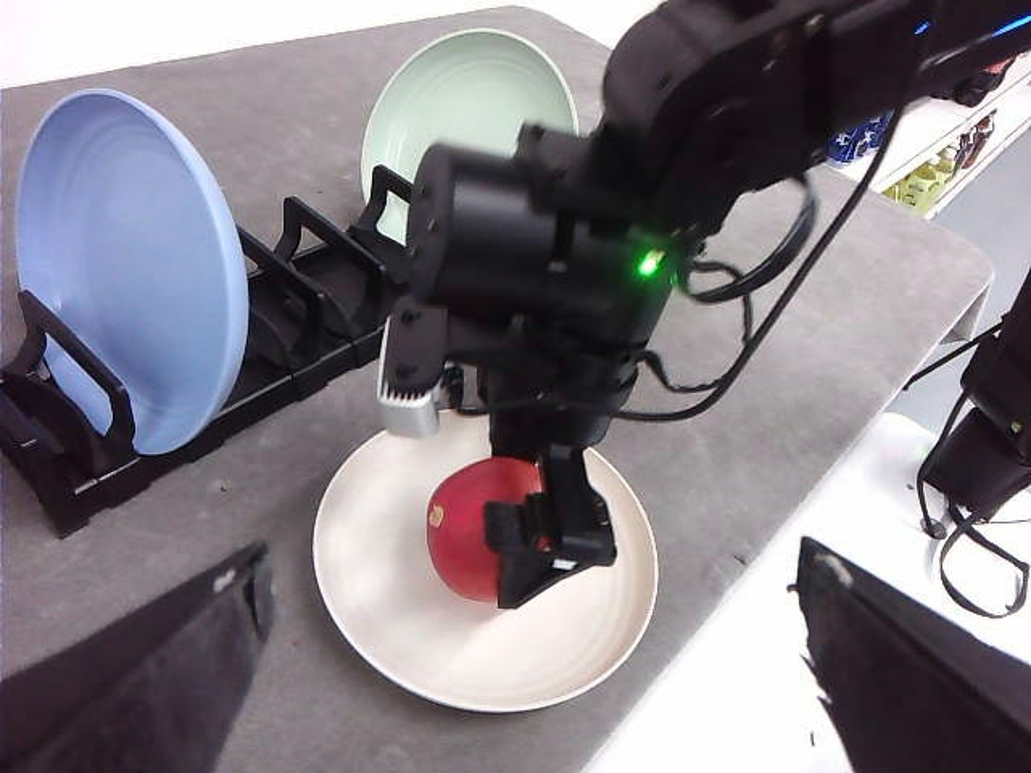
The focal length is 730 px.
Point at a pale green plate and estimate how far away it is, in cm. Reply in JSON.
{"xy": [467, 92], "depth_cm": 61.6}
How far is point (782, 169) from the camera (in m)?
0.25
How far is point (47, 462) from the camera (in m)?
0.37
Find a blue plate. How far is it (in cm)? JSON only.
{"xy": [131, 253], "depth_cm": 43.8}
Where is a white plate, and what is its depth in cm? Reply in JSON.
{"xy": [463, 653], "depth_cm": 40.5}
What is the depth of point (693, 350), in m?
0.64
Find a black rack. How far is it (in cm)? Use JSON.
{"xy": [298, 329], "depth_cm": 53.7}
